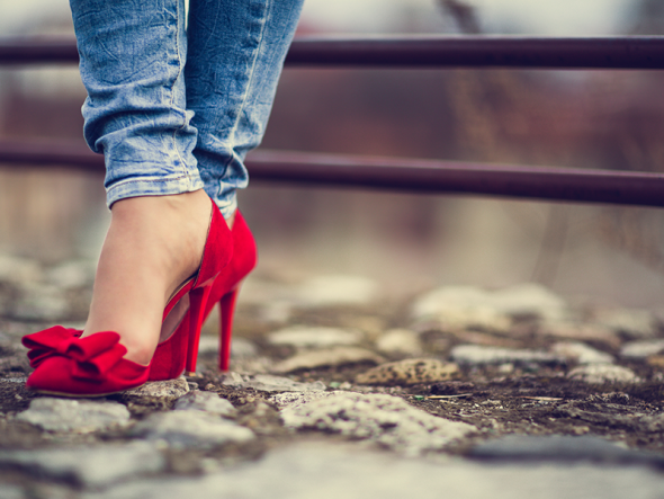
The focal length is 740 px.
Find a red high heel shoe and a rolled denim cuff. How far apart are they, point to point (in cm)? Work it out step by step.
Red high heel shoe: at (105, 347), depth ≈ 66.6 cm
Rolled denim cuff: at (153, 186), depth ≈ 73.0 cm
Offset across the image ≈ 15.3 cm
Depth offset = 73.0 - 66.6 = 6.4 cm
Straight-line distance = sqrt(offset across the image^2 + depth offset^2) = sqrt(15.3^2 + 6.4^2) = 16.6 cm
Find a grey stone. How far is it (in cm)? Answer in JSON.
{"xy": [376, 421], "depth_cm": 65.1}
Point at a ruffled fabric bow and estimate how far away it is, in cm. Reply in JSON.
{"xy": [77, 350], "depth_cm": 66.2}
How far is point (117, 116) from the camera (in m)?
0.724
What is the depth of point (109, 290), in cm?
71.1
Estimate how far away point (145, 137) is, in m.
0.724
